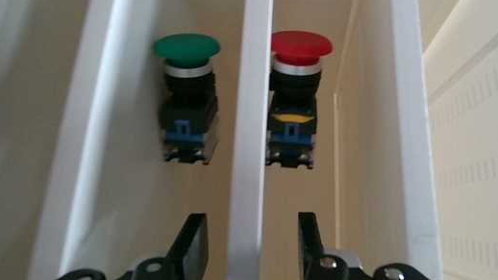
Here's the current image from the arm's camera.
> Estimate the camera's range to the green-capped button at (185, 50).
21.2 centimetres
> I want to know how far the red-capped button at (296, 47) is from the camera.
19.6 centimetres
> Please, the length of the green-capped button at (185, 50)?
3.7 centimetres
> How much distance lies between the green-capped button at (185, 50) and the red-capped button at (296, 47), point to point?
6.4 centimetres
